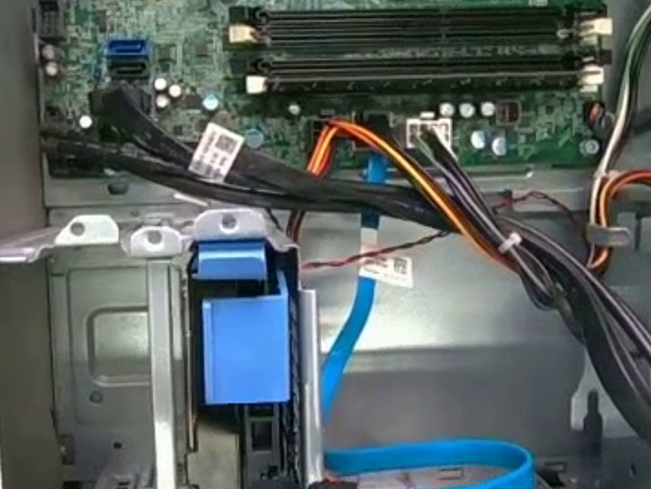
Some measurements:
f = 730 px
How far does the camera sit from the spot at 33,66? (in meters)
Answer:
0.291
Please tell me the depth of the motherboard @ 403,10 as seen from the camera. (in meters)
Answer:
0.313
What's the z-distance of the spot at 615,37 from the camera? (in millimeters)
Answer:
339
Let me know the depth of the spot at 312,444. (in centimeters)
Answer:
19.2
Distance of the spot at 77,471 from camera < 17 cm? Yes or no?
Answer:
No
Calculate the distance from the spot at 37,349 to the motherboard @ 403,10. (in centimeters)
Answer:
21.1
